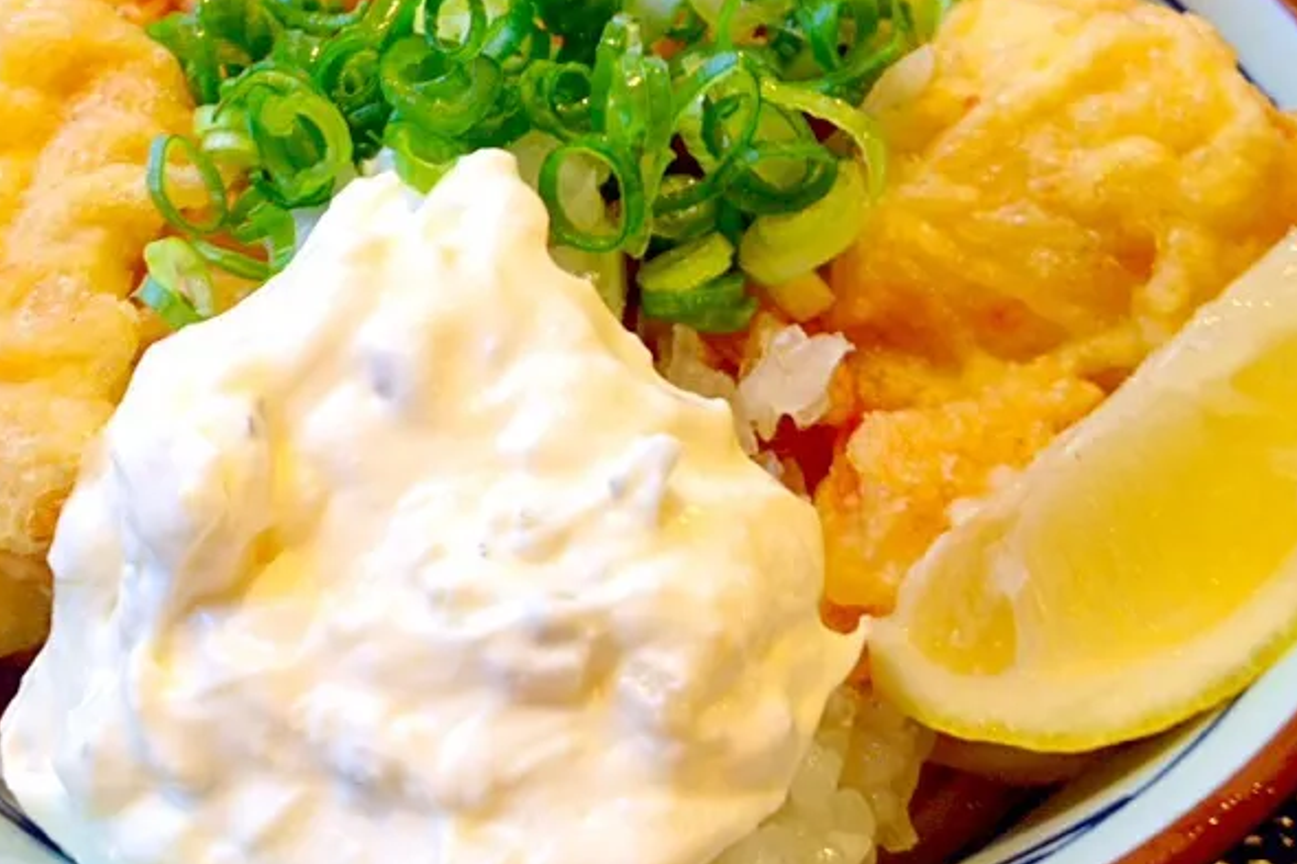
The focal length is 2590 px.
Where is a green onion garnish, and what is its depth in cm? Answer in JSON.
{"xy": [574, 86], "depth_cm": 25.3}
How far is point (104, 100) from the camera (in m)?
0.266
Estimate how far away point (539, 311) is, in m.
0.227
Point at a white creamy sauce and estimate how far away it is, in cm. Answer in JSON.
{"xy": [418, 605], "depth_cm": 21.4}
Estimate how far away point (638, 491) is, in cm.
21.7
